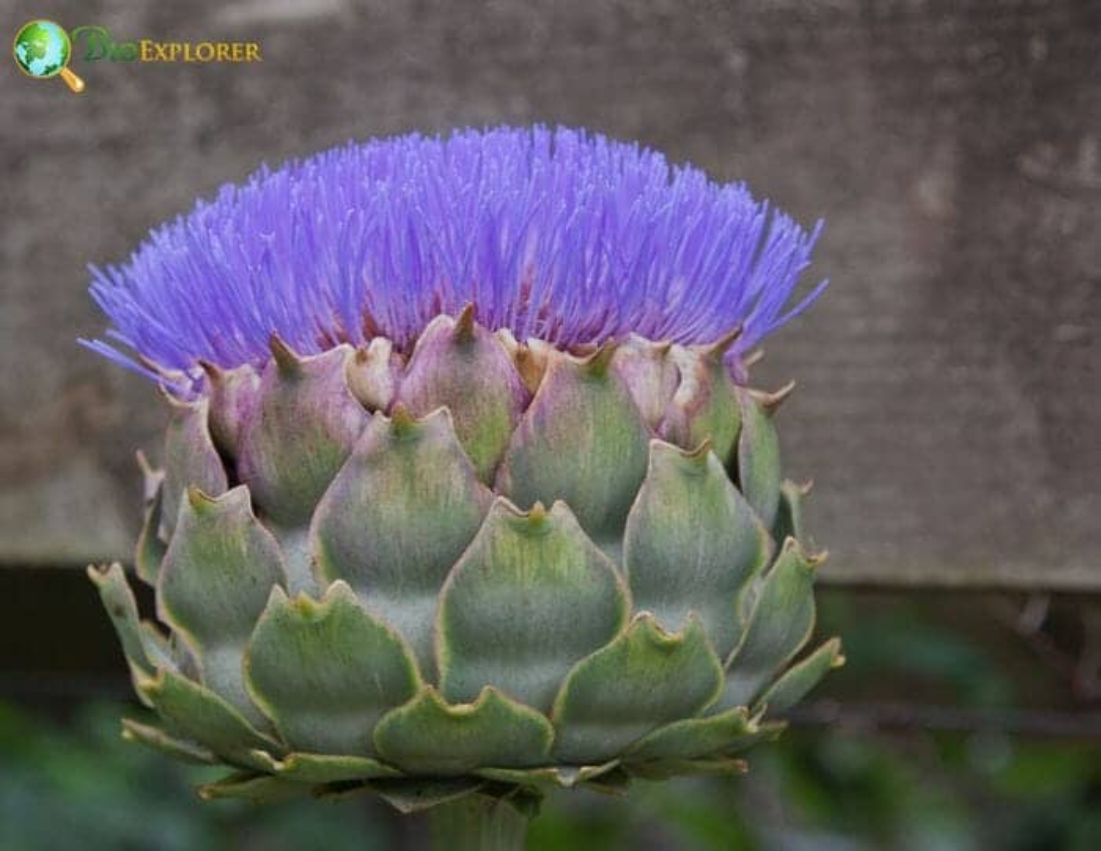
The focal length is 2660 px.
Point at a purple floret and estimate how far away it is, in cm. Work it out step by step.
Pixel: (456, 254)
Edges: (98, 272), (815, 228)
Apparent span = √((815 − 98)² + (272 − 228)²) = 718 px
True span ≈ 11.0 cm
Distance from the camera = focal length × true span ÷ apparent span = 2660 × 11.0 ÷ 718 = 40.8 cm
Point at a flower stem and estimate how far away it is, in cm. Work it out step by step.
Pixel: (477, 825)
Edges: (430, 825), (526, 826)
Apparent span = √((526 − 430)² + (826 − 825)²) = 96 px
True span ≈ 1.5 cm
Distance from the camera = focal length × true span ÷ apparent span = 2660 × 1.5 ÷ 96 = 41.6 cm
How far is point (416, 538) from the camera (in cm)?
38.5
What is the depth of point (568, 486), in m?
0.390
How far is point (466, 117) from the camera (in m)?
0.483
